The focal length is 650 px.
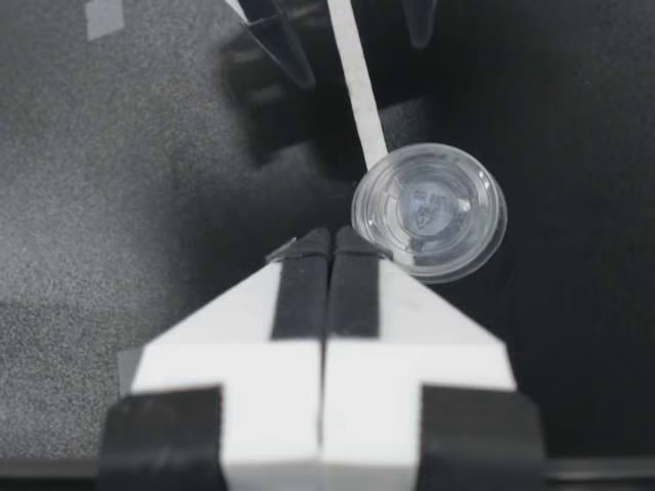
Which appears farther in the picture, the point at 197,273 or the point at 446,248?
the point at 197,273

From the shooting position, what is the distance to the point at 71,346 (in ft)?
0.85

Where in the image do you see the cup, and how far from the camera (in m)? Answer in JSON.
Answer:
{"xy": [430, 210], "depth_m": 0.214}

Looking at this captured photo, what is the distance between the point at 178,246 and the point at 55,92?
0.339 ft

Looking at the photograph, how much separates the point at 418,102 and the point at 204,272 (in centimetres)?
10.5

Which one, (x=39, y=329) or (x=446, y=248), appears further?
(x=39, y=329)

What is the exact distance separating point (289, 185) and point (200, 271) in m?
0.05

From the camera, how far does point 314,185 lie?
25.2 centimetres

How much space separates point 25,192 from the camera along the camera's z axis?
28.7 centimetres

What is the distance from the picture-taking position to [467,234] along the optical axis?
20.7 centimetres

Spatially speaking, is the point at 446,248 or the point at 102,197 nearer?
the point at 446,248

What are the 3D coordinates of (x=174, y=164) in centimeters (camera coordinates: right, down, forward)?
(-6.2, -3.8, 27.1)

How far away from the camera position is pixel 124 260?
265 millimetres

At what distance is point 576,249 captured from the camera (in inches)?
8.66

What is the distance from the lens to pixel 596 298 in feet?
0.70

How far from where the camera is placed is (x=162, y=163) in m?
0.27

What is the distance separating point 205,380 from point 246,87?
222mm

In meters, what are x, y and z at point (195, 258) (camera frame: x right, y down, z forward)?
(-0.051, 0.001, 0.257)
